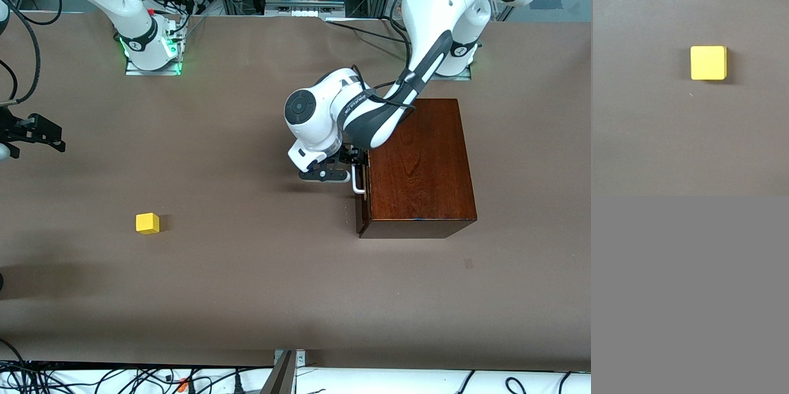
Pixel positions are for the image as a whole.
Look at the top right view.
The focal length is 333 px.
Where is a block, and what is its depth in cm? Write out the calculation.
Pixel: (708, 63)
Opposite edges: (690, 63), (727, 63)
Size in the image = 727 − 690 = 37 px
Real size ≈ 5.4 cm
Depth = focal length × real size / size in the image = 333 × 5.4 / 37 = 48.6 cm
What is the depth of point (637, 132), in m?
0.561
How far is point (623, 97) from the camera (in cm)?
55.5
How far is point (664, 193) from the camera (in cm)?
57.3
